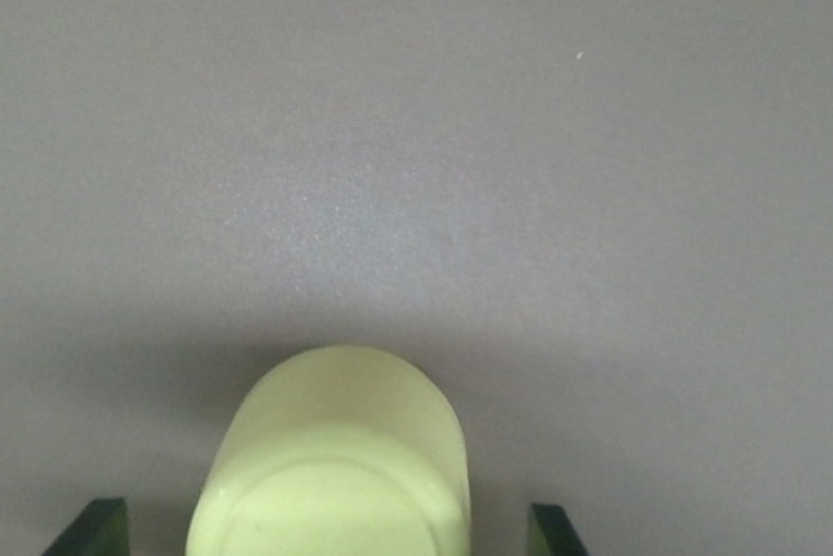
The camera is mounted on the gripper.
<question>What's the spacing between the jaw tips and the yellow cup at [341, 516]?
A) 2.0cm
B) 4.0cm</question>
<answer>B) 4.0cm</answer>
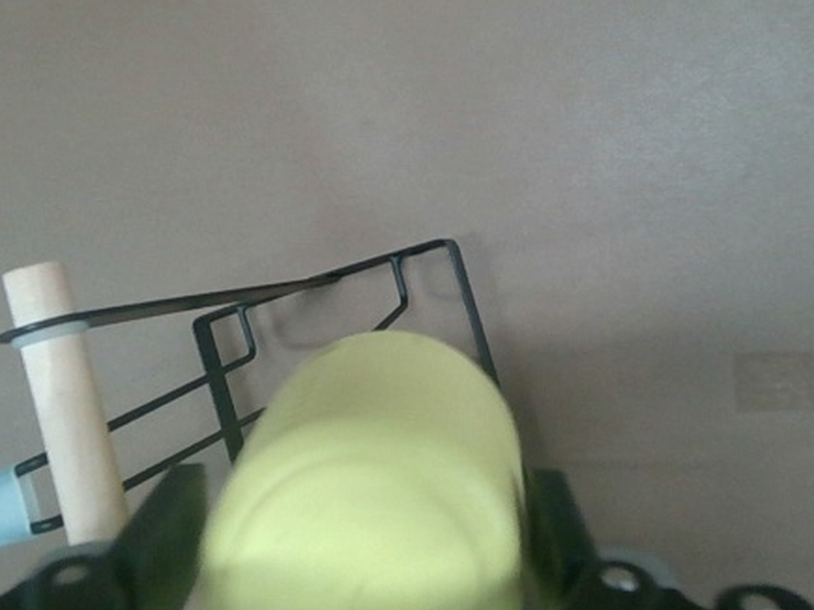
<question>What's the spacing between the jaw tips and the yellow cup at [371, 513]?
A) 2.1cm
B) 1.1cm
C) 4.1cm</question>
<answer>C) 4.1cm</answer>
